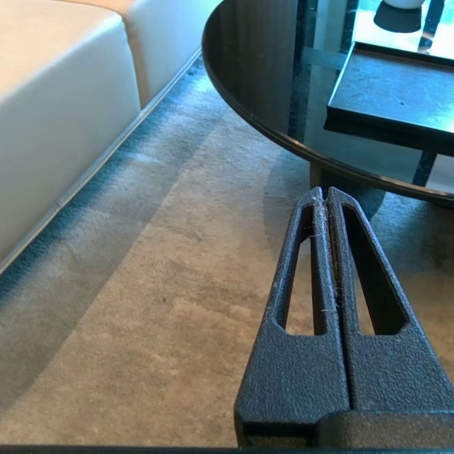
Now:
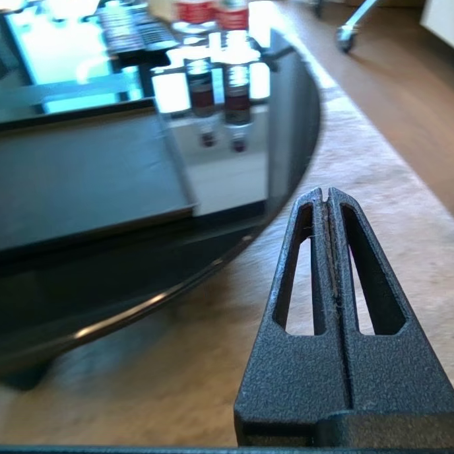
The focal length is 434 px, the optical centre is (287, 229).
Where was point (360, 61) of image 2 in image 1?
hidden
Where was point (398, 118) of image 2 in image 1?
hidden
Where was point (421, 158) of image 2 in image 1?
out of view
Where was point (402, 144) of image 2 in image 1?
hidden
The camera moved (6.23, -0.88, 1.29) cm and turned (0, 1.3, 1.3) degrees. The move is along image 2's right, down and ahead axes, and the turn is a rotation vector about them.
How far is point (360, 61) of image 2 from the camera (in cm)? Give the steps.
Same point in image 1: hidden, so can't triangulate
Depth by eye ≈ 173.7 cm
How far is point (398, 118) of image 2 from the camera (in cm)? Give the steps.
Same point in image 1: hidden, so can't triangulate
Depth by eye ≈ 146.6 cm
